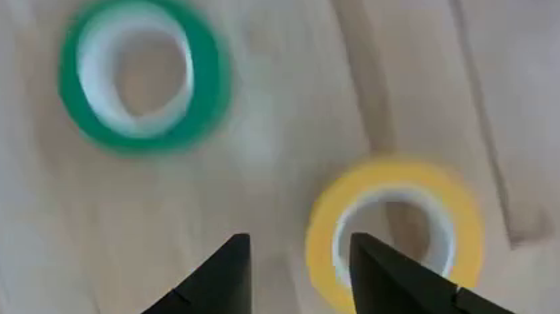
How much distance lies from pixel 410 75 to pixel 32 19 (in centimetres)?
15.8

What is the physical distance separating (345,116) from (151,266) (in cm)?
10.3

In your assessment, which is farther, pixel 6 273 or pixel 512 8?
pixel 6 273

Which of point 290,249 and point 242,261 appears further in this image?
point 290,249

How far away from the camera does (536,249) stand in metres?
0.170

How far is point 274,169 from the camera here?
177mm

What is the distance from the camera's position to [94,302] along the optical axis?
0.186 metres

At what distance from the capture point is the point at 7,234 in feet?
0.617

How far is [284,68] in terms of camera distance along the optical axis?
0.176 m

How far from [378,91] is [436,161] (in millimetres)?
36

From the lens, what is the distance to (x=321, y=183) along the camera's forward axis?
0.578ft

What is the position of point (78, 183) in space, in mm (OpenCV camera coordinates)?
(-87, 12, 184)

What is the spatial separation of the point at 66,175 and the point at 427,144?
151mm

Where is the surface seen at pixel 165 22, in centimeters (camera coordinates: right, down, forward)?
(-4.2, -4.9, 16.1)

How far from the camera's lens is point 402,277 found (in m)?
0.079

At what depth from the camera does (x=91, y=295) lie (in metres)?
0.186

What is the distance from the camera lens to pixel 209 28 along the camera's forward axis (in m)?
0.162

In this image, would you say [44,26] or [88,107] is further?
[44,26]

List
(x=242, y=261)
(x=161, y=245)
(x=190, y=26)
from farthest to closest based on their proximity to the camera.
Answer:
(x=161, y=245) → (x=190, y=26) → (x=242, y=261)

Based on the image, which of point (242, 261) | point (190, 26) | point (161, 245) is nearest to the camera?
point (242, 261)

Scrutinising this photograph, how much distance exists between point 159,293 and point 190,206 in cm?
4.1

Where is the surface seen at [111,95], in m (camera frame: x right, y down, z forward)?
(-0.068, -0.025, 0.176)

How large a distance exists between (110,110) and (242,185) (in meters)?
0.059
